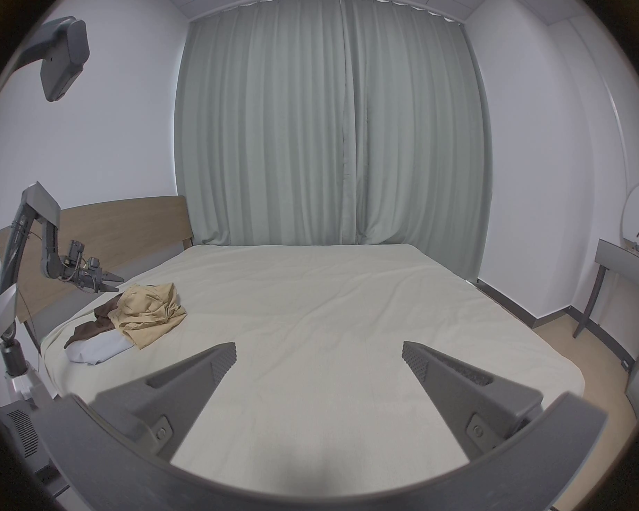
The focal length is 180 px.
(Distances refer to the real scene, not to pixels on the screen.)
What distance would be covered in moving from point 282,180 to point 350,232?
67.6cm

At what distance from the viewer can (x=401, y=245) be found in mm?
1393

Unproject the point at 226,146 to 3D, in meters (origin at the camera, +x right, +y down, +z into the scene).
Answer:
(-0.753, -0.878, 1.216)

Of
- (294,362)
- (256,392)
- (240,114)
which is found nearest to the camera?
(256,392)

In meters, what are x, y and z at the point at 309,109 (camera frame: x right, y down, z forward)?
(-0.072, -1.107, 1.130)

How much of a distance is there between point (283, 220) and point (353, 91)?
1149mm

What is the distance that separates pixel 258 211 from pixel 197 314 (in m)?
1.030

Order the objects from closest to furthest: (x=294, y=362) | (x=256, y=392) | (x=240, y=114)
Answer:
(x=256, y=392) < (x=294, y=362) < (x=240, y=114)

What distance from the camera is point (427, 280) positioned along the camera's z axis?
2.617ft

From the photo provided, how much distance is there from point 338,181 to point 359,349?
1.215 metres

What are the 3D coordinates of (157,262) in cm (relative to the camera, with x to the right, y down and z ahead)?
(-121.7, 5.1, 107.1)

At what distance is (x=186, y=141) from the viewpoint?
1152 mm

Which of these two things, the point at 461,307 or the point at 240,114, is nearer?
the point at 461,307

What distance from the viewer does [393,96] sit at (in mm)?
1040

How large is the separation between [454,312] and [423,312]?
0.127m

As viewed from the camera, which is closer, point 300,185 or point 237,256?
point 237,256

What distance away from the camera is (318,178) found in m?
1.338

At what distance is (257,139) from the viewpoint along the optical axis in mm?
1219

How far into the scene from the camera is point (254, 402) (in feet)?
0.953

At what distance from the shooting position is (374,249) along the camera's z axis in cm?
129.6

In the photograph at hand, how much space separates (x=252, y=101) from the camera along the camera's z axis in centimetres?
110.1

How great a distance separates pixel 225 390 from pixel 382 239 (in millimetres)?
1369

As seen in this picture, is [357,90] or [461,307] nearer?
[461,307]
